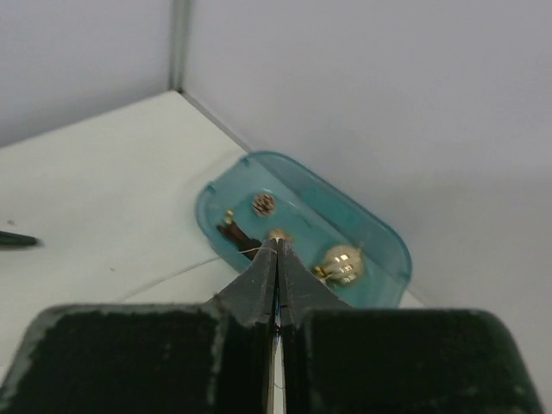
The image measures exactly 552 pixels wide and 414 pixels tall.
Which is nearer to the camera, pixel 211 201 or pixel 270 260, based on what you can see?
pixel 270 260

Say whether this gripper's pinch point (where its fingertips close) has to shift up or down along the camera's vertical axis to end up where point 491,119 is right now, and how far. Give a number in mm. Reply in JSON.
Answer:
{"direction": "up", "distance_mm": 137}

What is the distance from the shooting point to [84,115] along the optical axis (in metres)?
0.712

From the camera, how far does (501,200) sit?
1.601 ft

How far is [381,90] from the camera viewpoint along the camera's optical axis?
52.4 cm

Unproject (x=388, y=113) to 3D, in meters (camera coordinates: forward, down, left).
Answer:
(0.534, -0.152, -0.173)

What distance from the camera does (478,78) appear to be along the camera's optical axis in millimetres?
435

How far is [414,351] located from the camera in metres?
0.032

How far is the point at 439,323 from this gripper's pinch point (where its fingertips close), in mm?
117

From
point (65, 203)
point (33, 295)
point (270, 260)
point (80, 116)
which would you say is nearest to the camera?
point (270, 260)

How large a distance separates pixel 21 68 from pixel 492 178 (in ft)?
2.530

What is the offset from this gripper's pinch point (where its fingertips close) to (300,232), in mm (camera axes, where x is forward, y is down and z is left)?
(518, 29, -42)

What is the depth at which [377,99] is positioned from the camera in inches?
21.08

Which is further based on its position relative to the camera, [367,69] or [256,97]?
[256,97]

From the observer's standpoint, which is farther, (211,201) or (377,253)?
(377,253)

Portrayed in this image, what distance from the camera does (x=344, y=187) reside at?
0.662 m

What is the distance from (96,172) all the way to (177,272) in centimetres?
25.0

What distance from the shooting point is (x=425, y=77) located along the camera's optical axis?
0.475 m

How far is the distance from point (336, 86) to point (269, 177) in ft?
0.737

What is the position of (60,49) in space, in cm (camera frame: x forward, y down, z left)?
(58.8, -28.2, 38.6)

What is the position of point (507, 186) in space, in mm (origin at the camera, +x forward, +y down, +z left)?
(474, -32, -324)

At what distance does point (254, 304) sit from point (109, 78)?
77.1cm

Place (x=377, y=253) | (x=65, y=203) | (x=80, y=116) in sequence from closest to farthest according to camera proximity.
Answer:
(x=65, y=203), (x=377, y=253), (x=80, y=116)

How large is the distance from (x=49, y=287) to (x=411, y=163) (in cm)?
57.8

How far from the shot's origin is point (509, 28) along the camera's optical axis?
0.393 metres

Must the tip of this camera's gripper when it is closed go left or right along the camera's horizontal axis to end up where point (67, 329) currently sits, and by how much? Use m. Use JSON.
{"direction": "left", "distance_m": 0.020}

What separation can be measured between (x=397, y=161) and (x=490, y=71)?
184 millimetres
